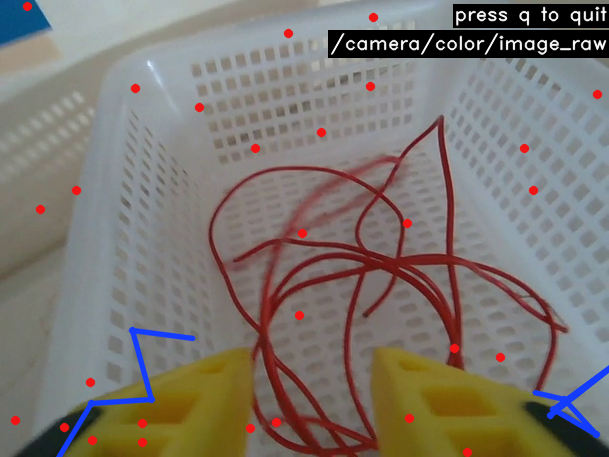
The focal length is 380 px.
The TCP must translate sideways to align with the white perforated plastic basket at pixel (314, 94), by 0.4 cm right.
